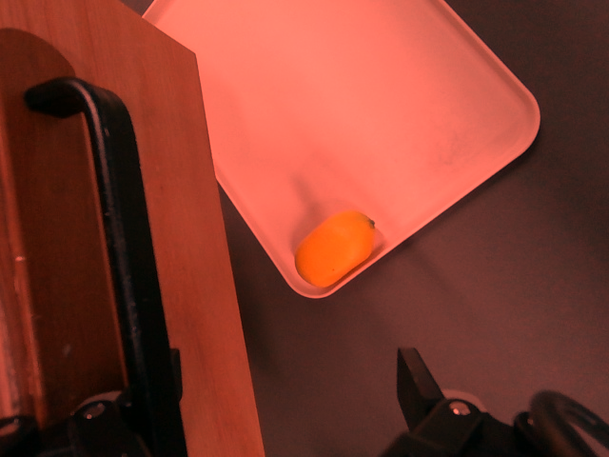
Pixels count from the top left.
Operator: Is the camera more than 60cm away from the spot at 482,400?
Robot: no
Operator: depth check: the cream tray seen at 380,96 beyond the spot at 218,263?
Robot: yes
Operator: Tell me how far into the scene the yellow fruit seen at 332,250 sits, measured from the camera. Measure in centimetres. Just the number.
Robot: 31.3
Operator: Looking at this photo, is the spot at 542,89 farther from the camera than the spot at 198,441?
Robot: yes
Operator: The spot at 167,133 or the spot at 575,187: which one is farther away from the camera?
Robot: spot at 575,187
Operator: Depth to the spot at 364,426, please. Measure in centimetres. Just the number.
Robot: 36.0
